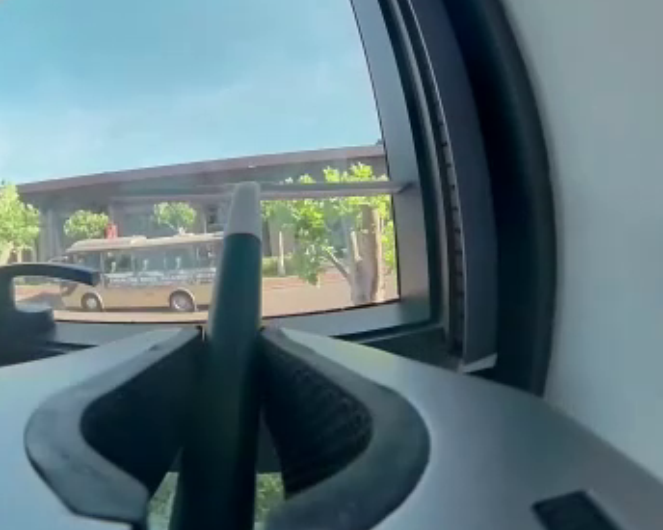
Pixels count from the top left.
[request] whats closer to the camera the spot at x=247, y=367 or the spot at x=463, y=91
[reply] The spot at x=247, y=367 is closer.
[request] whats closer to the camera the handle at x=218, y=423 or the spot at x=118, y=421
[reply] The spot at x=118, y=421 is closer.
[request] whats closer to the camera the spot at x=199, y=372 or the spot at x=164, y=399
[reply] The spot at x=164, y=399 is closer.
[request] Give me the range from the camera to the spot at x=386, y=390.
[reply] Its depth is about 8.0 centimetres.
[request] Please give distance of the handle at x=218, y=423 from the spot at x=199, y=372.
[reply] roughly 2.0 centimetres
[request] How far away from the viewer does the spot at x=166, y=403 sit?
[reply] Close to 8.3 centimetres.
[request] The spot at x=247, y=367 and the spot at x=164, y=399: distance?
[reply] roughly 3.3 centimetres
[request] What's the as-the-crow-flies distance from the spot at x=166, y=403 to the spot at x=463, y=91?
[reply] 26.3 centimetres
